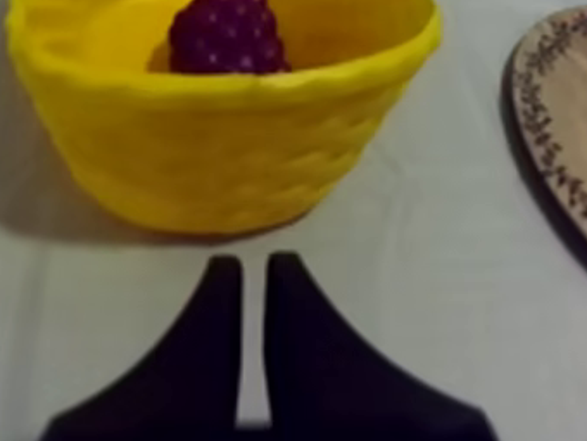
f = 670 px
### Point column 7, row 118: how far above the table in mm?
0 mm.

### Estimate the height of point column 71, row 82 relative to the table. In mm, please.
109 mm.

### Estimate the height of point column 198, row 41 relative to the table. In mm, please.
50 mm.

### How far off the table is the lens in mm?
277 mm.

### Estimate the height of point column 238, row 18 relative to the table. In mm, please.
58 mm.

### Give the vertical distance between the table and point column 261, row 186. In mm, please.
50 mm.

